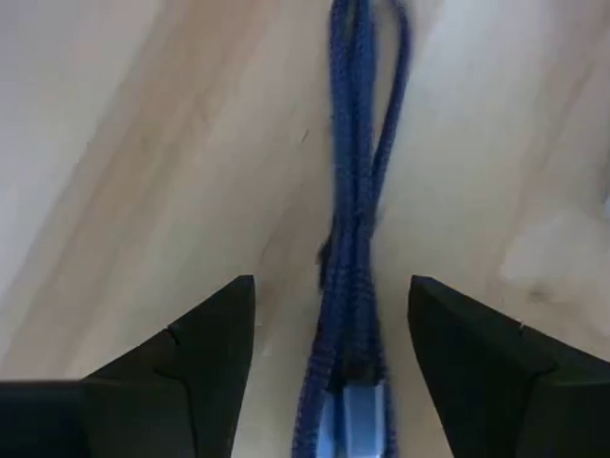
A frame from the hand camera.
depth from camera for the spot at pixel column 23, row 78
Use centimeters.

13.7

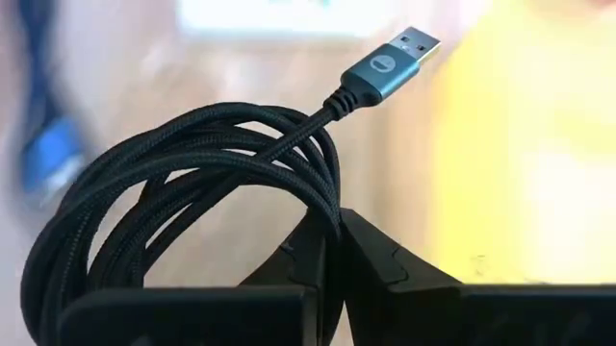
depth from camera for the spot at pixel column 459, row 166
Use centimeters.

20.5

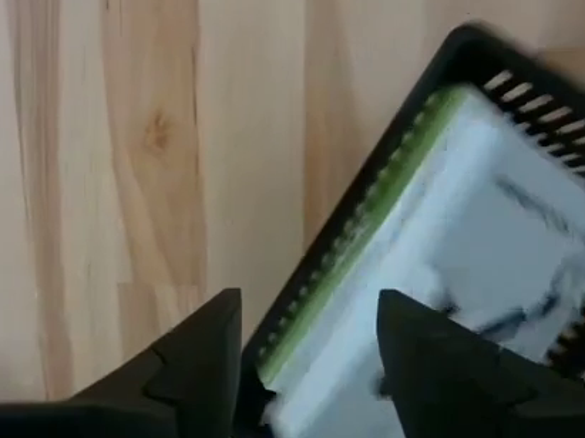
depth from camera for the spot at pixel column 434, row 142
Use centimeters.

17.3

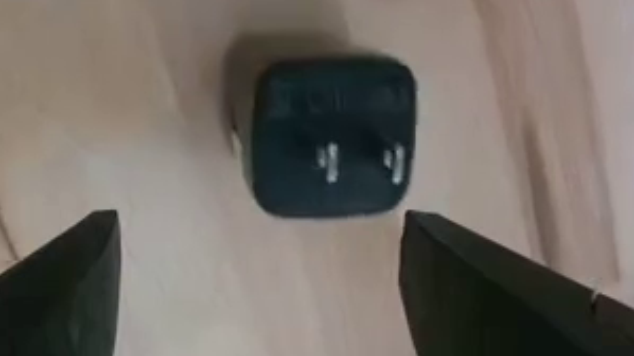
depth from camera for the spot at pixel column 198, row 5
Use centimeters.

15.3

